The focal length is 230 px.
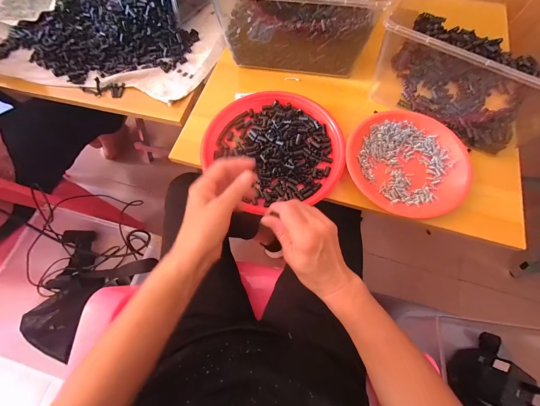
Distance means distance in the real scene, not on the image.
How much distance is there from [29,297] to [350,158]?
74.3 centimetres

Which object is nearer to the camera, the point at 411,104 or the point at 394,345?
the point at 394,345

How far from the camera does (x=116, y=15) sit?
1.602 ft

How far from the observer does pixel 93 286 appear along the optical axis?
1.778 ft

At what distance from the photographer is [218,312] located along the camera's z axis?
0.425 m

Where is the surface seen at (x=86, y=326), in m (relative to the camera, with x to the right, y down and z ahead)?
(-0.265, 0.178, 0.336)

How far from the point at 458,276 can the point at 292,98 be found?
0.893 metres

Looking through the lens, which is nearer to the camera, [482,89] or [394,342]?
[394,342]

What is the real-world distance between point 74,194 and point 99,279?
0.246 m

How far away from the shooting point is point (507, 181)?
0.393 metres

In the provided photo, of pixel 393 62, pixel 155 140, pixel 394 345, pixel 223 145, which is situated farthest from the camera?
pixel 155 140

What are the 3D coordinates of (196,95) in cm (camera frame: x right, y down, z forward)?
(-15.0, -21.8, 47.4)

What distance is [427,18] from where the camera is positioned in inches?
18.92

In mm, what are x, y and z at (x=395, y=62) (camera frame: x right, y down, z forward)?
(251, -280, 466)

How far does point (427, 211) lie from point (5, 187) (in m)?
0.775

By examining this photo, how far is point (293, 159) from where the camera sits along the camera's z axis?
0.399 meters

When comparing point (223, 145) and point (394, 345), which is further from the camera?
point (223, 145)

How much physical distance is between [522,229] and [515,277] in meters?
0.622

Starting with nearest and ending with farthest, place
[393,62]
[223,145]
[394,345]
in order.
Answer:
[394,345]
[223,145]
[393,62]

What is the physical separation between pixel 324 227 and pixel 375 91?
0.345 m

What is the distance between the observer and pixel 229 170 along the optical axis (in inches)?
11.54

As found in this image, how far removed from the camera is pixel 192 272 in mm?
253

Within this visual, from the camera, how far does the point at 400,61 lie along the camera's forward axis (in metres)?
0.467
